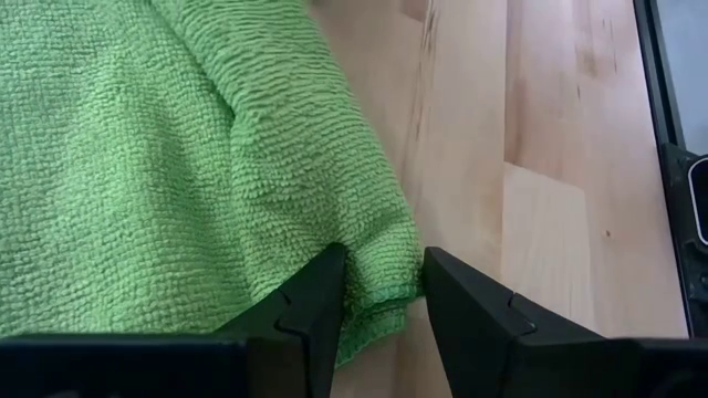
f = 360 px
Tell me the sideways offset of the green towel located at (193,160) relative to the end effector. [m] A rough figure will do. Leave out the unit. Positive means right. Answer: -0.06
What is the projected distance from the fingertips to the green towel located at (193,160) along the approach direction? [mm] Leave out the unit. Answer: 8
